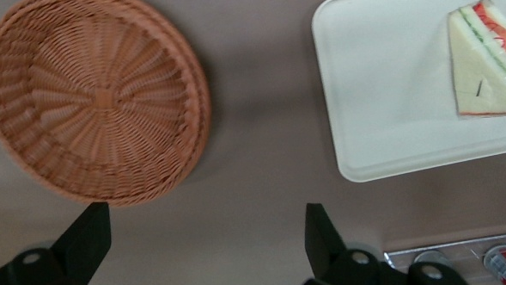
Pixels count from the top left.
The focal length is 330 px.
Input: How far is the round reddish-brown wicker basket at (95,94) displaced sideways from the gripper fingers? Answer in a sentence.
Output: Centering the tool tip on the round reddish-brown wicker basket calls for a sideways translation of 17.7 centimeters left.
Input: How far is the sandwich displaced sideways from the gripper fingers? Answer in a sentence.
Output: Centering the tool tip on the sandwich calls for a sideways translation of 29.9 centimeters right.
Input: How far is the cream tray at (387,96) displaced sideways from the gripper fingers? Answer in a sentence.
Output: Centering the tool tip on the cream tray calls for a sideways translation of 22.2 centimeters right.
Input: how far is the sandwich in front of gripper along the direction its pointing
Answer in a sentence.
Output: The axial distance from the jaws to the sandwich is 23.3 centimeters.
Input: What's the distance to the cream tray from the camera position? Answer in a sentence.
Output: The cream tray sits 45.2 centimeters from the camera.
Input: From the tips of the fingers, how far forward along the approach axis is the round reddish-brown wicker basket? Answer in a sentence.
Output: In the gripper's forward direction, the gap from the tips to the round reddish-brown wicker basket measures 29.9 centimeters.
